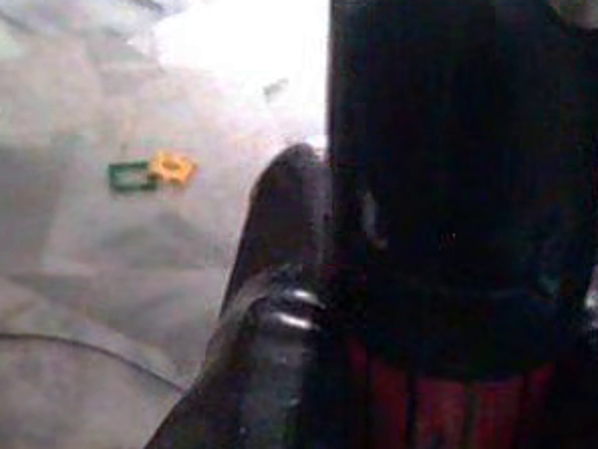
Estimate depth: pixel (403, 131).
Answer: 6.1 cm.
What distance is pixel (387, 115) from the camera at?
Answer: 6.1 cm.
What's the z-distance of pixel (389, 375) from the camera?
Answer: 7.2 cm.
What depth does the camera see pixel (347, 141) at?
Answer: 6.5 cm.
